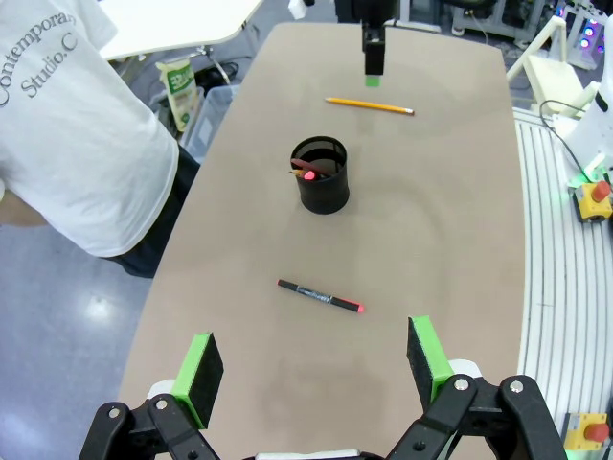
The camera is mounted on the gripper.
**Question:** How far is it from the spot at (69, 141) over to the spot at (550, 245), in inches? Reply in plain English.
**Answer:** The 3D distance between the spot at (69, 141) and the spot at (550, 245) comes to 38.6 inches.

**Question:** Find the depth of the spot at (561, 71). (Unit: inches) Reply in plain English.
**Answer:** The spot at (561, 71) sits 36.5 inches from the camera.

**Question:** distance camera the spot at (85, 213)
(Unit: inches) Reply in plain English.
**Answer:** The camera's distance to the spot at (85, 213) comes out to 24.4 inches.

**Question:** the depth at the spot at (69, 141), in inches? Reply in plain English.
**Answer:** The estimated depth of the spot at (69, 141) from the camera is 20.2 inches.

